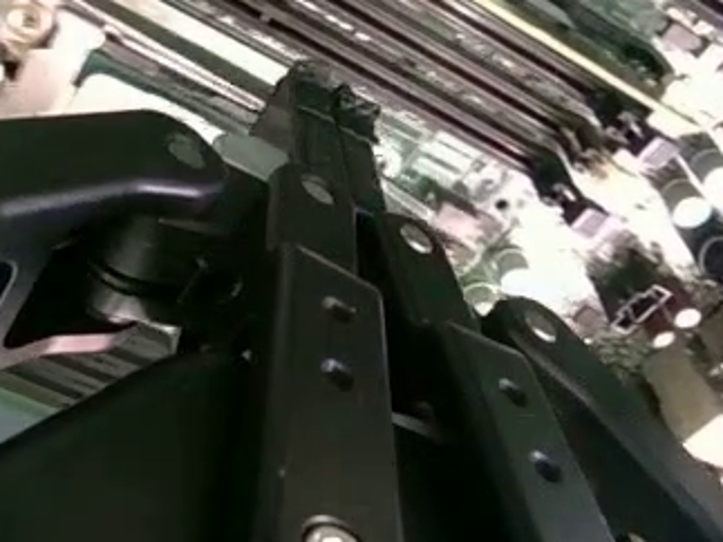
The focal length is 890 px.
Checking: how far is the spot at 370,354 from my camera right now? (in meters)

0.090

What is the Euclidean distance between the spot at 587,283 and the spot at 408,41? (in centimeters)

8.4

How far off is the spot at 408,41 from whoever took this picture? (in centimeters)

18.1

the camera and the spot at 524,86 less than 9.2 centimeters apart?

No.

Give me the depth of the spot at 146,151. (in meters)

0.105

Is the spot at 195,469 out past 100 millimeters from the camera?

No.

